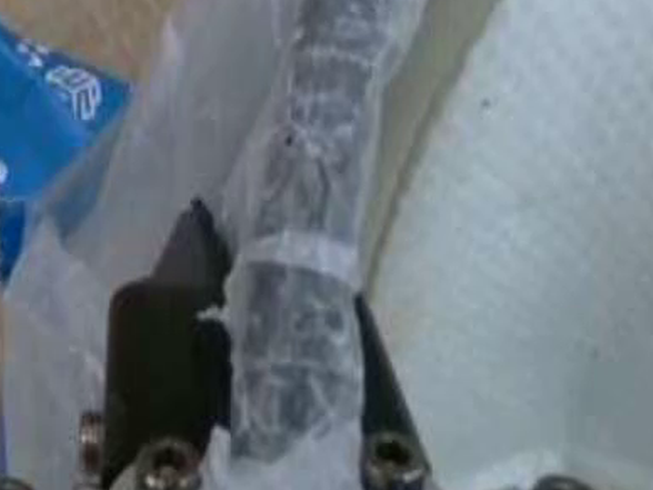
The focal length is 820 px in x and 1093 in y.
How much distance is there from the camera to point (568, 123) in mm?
161

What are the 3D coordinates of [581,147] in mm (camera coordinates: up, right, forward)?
(13, 46, 164)

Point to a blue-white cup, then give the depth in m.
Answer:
(17, 108), 0.358 m

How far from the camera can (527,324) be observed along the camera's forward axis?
0.18 m

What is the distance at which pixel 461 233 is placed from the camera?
6.58 inches

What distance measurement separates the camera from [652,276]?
17.7 centimetres

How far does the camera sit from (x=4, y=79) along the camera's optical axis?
13.96 inches

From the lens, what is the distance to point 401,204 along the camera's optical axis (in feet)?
0.52

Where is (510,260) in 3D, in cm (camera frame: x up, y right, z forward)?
(-0.2, 3.5, 17.3)

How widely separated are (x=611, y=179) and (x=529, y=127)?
1.9cm

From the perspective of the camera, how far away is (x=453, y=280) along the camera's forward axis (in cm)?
17.2

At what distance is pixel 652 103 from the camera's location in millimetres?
160
